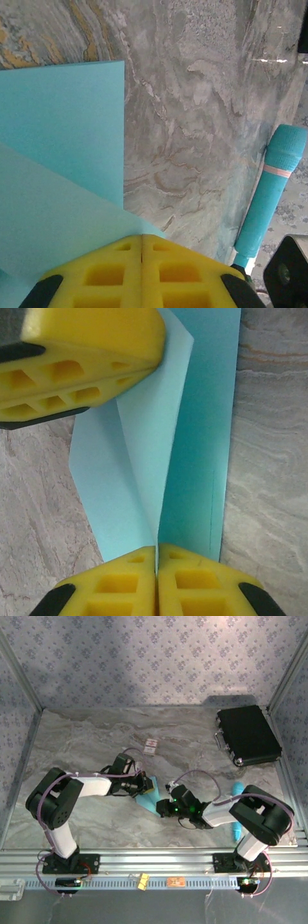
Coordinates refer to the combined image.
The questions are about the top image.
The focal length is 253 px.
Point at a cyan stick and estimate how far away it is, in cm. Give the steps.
Pixel: (268, 186)
Edges: (233, 262), (296, 126)
Size in pixels = √((296 − 233)² + (262 − 126)²) = 150 px
Real size ≈ 22.8 cm
Depth = focal length × real size ÷ size in pixels = 253 × 22.8 ÷ 150 = 38.5 cm
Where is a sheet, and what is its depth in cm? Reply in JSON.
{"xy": [24, 160], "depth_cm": 6.0}
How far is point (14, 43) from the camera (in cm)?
6.6
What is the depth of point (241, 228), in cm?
38.4
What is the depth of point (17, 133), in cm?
6.9
